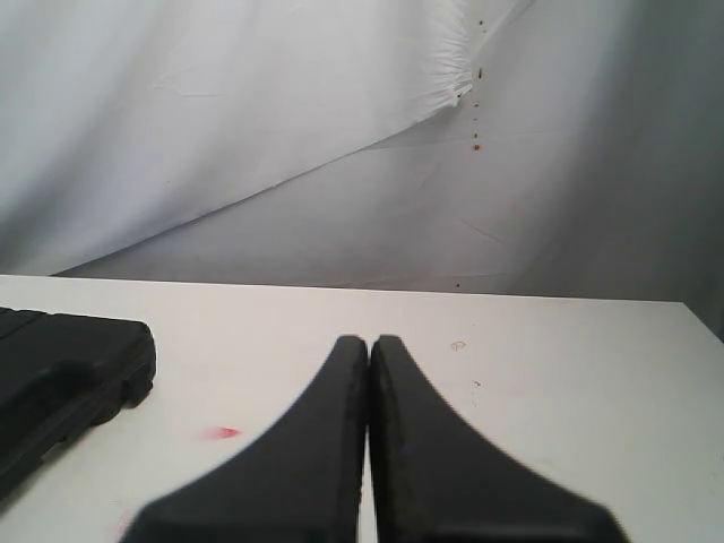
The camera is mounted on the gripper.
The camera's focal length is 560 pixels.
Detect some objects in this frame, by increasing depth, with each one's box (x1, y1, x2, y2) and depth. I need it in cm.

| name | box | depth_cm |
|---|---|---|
| black plastic case | [0, 308, 156, 499] | 45.3 |
| white sheet | [0, 0, 471, 274] | 94.2 |

